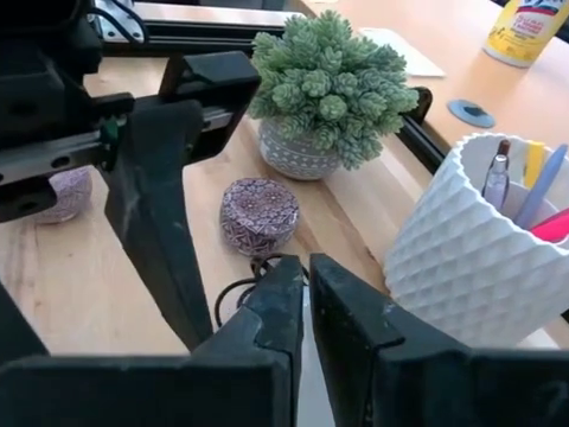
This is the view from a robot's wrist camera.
round purple tin visible? Return a boolean. true
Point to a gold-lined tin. not found
